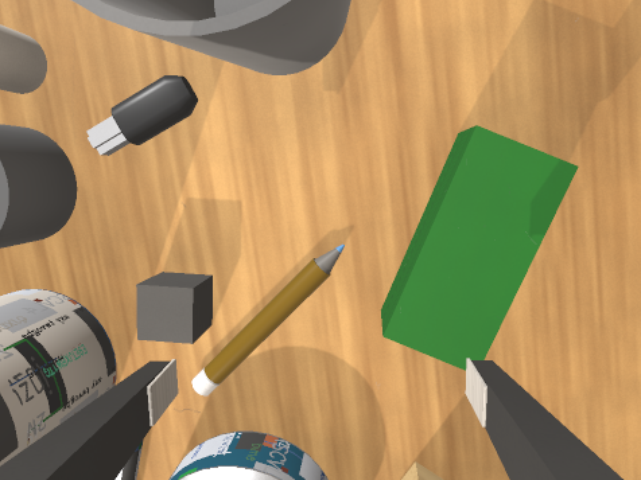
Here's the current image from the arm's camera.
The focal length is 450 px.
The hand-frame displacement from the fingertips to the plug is 77 millimetres left, 88 millimetres up and 57 millimetres forward.
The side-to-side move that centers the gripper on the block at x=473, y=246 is 55 millimetres right.
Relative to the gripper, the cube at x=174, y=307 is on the left.
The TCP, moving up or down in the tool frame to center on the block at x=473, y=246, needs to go 37 millimetres up.
